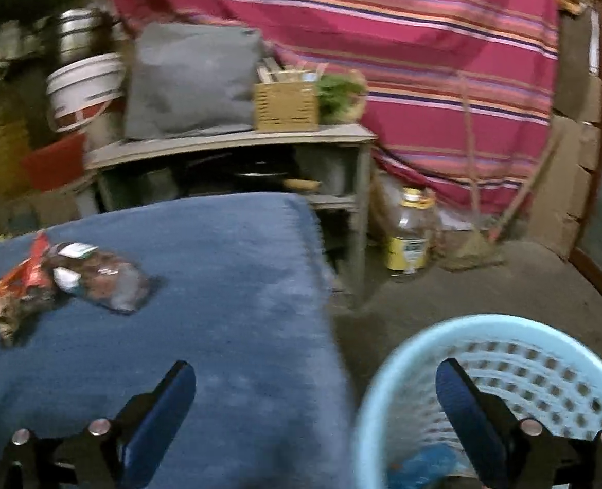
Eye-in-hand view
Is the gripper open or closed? The gripper is open.
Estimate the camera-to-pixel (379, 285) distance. 43.5 in.
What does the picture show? A cluttered room with a blue cloth-covered surface, a basket with holes, a low table and a striped pink cloth hanging behind, with gripper fingers in the foreground.
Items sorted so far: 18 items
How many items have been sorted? 18 items have been sorted so far.
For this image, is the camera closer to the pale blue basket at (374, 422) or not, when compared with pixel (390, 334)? Yes.
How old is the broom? Can't tell from the photo.
